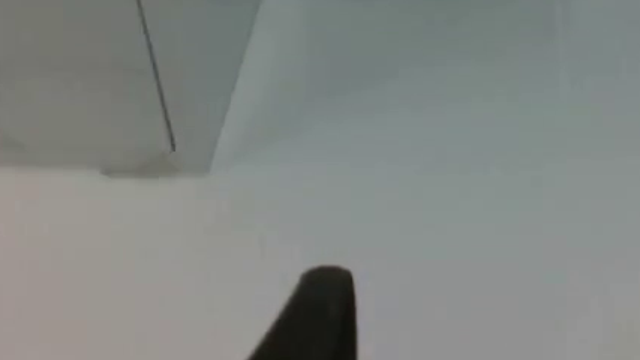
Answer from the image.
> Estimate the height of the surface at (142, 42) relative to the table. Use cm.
11.7 centimetres
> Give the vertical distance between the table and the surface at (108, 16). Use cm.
13.6 centimetres
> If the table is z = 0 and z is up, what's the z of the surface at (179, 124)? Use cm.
4.7 centimetres
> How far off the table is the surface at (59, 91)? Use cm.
7.4 centimetres
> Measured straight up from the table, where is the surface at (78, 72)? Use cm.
9.1 centimetres
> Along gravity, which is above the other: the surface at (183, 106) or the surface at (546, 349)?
the surface at (183, 106)
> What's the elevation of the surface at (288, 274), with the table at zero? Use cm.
0.0 centimetres
